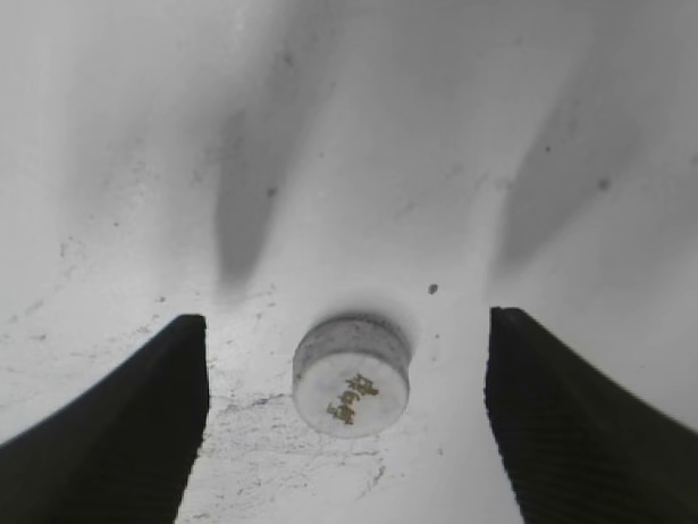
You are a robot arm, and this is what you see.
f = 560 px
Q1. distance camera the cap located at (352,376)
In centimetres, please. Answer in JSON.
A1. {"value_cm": 13.3}

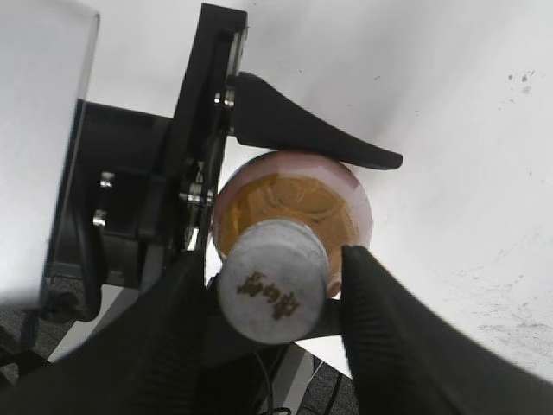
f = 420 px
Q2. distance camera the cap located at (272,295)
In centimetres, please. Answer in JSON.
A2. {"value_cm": 10.5}

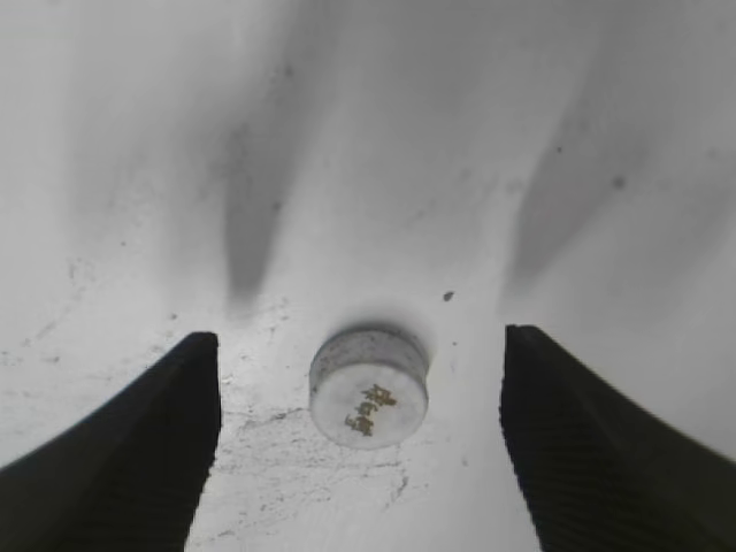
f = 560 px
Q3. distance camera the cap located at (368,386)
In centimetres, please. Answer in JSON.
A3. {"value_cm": 13.1}

